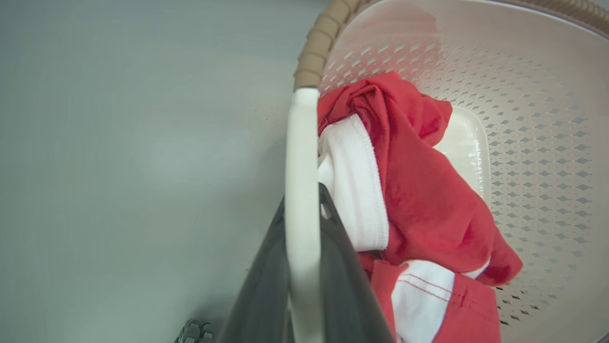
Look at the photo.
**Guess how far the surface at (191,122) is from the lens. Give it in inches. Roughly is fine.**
12 inches.

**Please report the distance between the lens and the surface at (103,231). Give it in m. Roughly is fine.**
0.28 meters.

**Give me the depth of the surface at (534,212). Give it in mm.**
238 millimeters.

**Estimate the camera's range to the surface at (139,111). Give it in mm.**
295 millimeters.

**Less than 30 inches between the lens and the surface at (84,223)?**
Yes.

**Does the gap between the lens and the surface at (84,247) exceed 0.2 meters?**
Yes.

